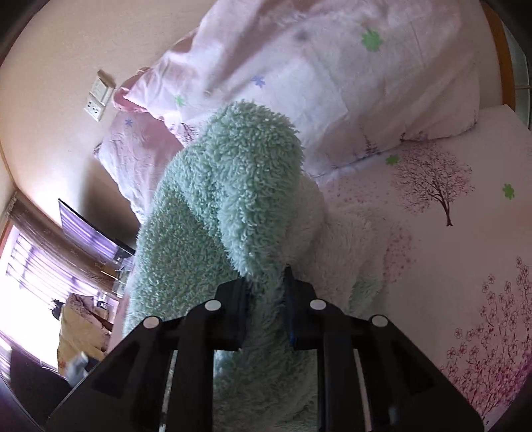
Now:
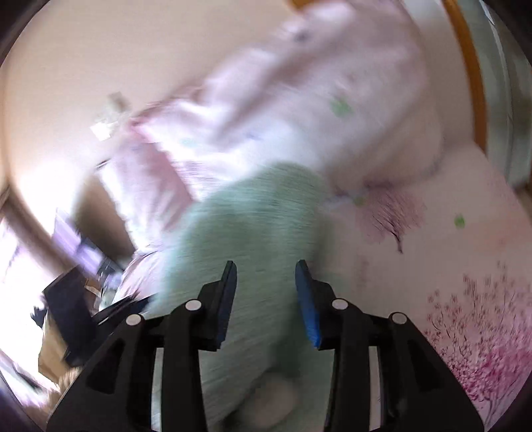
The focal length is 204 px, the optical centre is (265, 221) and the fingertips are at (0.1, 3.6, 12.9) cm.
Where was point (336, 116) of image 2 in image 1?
[365, 49]
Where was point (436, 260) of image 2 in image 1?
[489, 237]
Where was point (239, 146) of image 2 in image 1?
[244, 96]
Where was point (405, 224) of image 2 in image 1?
[450, 189]
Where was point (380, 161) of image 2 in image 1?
[417, 108]
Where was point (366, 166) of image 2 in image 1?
[401, 115]
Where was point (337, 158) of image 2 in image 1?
[369, 103]
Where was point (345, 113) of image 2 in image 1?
[376, 45]
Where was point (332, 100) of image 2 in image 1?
[358, 29]
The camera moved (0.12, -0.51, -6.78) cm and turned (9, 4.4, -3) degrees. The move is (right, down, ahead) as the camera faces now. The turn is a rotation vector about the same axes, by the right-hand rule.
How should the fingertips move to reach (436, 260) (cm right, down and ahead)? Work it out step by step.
Match in image 1: (489, 237)
Lens distortion: too large to triangulate
Estimated depth: about 19.2 cm
Right of the camera: about 22.2 cm
Down from the camera: about 5.1 cm
Offset = (right, down, depth) - fingertips = (22.2, 5.1, 19.2) - (0.1, 3.6, 12.9) = (22.1, 1.5, 6.3) cm
Is that point where the fingertips would close? no
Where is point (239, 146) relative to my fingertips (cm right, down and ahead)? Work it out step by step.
Match in image 1: (244, 96)
Lens distortion: too large to triangulate
Estimated depth: about 33.4 cm
Right of the camera: about -4.5 cm
Down from the camera: about -12.8 cm
Offset = (right, down, depth) - fingertips = (-4.5, -12.8, 33.4) - (0.1, 3.6, 12.9) = (-4.6, -16.4, 20.5) cm
Is that point where the fingertips would close? no
